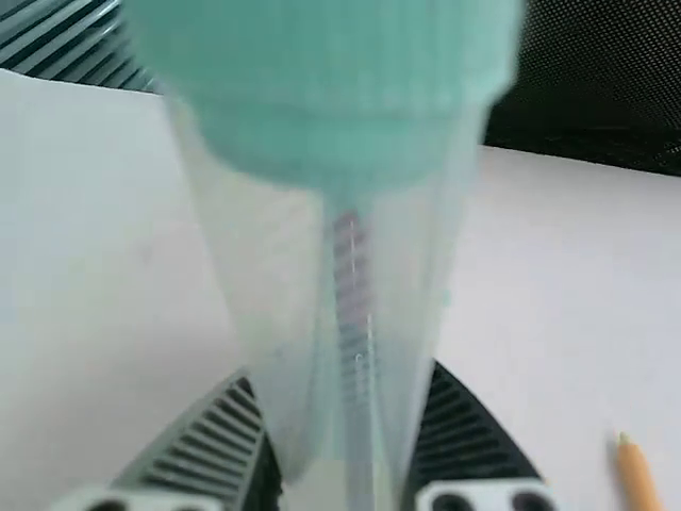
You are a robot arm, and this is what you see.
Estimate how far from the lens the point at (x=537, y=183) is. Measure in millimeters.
Roughly 338 mm.
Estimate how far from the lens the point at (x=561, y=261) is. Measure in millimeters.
Roughly 295 mm.
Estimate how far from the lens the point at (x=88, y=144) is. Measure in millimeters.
Roughly 364 mm.
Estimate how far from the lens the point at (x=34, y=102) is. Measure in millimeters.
Roughly 399 mm.
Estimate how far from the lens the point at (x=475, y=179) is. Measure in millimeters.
Roughly 332 mm.
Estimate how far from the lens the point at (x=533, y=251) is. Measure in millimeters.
Roughly 300 mm.
